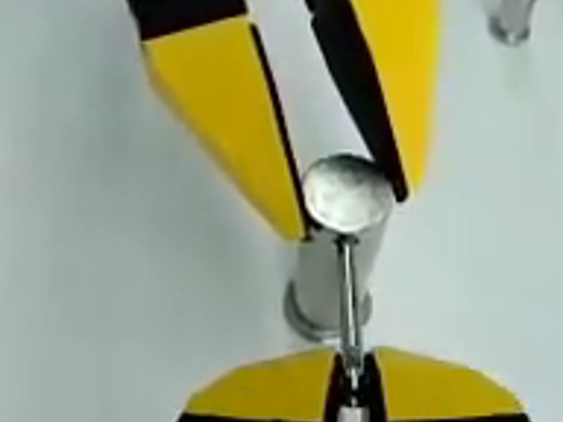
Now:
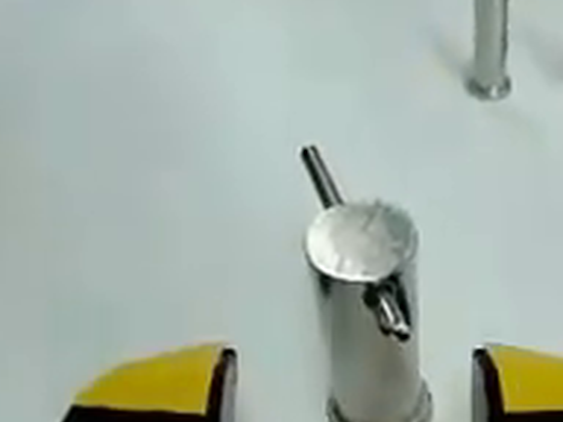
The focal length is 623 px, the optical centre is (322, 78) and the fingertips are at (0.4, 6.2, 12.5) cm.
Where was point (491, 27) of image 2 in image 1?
out of view
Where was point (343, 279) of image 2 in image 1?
[324, 224]
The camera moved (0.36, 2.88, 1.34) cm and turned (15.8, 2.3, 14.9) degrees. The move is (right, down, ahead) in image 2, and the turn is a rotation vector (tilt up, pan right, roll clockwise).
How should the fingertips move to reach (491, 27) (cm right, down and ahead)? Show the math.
Match in image 1: out of view, so can't triangulate
Estimated depth ≈ 23.0 cm
Right of the camera ≈ 6.4 cm
Down from the camera ≈ -1.9 cm
Offset = (right, down, depth) − fingertips = (6.4, -1.9, 23.0) − (0.4, 6.2, 12.5) = (6.0, -8.1, 10.5) cm
Would closing now pinch that exact spot? no
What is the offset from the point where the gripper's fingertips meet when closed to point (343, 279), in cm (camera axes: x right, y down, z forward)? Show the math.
Match in image 1: (324, 224)
Lens distortion: small
With the camera's turn undone = (324, 224) rotated by (-15.8, -2.3, -14.9) degrees = (364, 418)
Shift in y = 418 − 279 = 139 px
Pixels from centre = 418 − 78 = 340 px
Depth = (focal length × move down − pixels from centre × move ahead) / shift = (623 × 2.88 − 340 × 1.34) / 139 = (1794.24 − 455.6) / 139 = 1338.64 / 139 = 9.6 cm
Right of the camera = (x − centre x) × depth / focal length = (343 − 322) × 9.6 / 623 = 0.3 cm
Down from the camera = (y − centre y) × depth / focal length = (279 − 78) × 9.6 / 623 = 3.1 cm
Offset = (right, down, depth) − fingertips = (0.3, 3.1, 9.6) − (0.4, 6.2, 12.5) = (-0.1, -3.1, -2.9) cm
Would closing now pinch that exact spot? no
